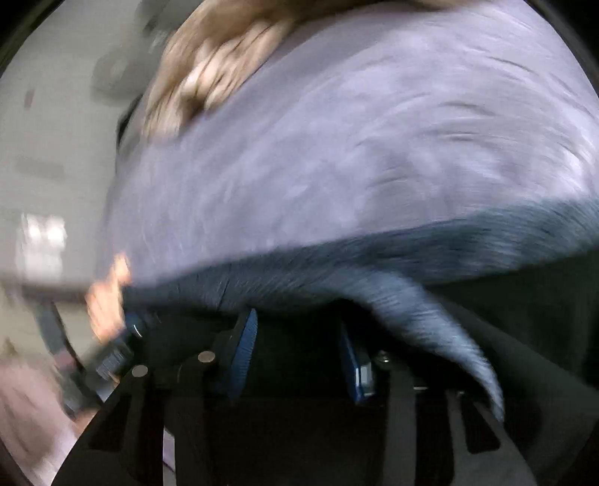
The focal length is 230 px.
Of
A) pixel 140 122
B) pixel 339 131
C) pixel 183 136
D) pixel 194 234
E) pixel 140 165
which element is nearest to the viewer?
pixel 339 131

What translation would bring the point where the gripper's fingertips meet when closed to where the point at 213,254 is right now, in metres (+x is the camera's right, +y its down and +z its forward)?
(-0.069, -0.037, 0.056)

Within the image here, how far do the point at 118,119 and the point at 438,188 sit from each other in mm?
2181

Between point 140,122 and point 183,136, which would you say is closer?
point 183,136

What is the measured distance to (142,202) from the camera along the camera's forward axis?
32.8 centimetres

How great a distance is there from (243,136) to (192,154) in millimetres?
92

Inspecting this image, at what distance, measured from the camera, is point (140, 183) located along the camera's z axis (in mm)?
367

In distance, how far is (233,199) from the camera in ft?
0.57

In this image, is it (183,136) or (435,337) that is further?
(183,136)

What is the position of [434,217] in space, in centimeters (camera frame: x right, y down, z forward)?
(6.1, -1.6, 8.6)

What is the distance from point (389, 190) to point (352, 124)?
48mm

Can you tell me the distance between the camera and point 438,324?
70mm

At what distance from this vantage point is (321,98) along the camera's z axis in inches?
5.19

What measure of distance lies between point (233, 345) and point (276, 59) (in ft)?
0.85

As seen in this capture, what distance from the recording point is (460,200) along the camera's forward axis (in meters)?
0.08

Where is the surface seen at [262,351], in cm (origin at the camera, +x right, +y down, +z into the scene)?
(-1.8, 5.7, 12.5)

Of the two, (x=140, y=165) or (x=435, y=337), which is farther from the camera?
(x=140, y=165)

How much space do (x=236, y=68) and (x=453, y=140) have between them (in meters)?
0.25

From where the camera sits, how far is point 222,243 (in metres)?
0.18

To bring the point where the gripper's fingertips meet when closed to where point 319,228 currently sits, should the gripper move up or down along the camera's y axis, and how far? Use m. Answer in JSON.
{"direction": "up", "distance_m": 0.051}

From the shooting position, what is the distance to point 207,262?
0.19 m

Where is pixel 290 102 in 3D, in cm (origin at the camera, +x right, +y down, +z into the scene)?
(-0.2, -11.7, 14.9)

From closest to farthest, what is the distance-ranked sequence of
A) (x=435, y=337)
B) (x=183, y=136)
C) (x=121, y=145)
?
(x=435, y=337) → (x=183, y=136) → (x=121, y=145)

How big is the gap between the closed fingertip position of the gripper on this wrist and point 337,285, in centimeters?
3.8

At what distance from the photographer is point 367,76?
0.11m

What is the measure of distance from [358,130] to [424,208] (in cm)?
6.0

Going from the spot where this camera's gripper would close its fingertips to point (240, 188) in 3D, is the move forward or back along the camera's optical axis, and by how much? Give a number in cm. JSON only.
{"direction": "forward", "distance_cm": 4.0}
